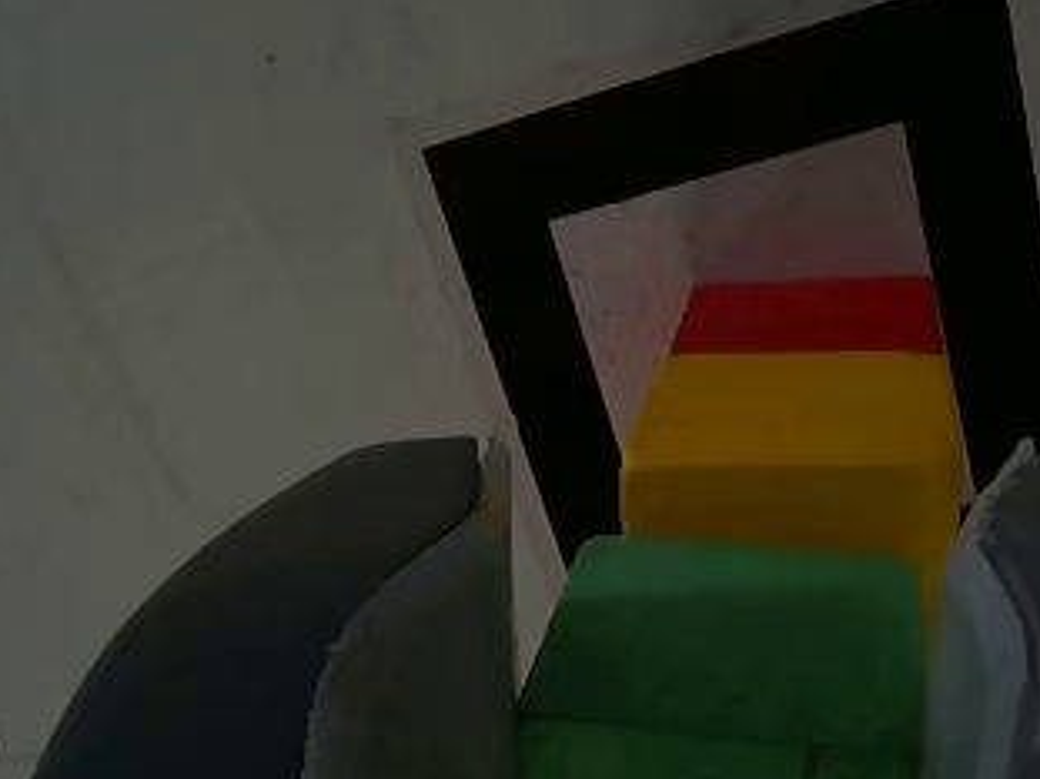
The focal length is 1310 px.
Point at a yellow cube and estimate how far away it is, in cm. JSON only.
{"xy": [797, 439], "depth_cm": 15.2}
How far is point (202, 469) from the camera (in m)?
0.274
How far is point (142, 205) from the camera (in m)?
0.249
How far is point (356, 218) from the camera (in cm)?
24.0
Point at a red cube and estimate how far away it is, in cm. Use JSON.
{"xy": [810, 315], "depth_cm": 20.8}
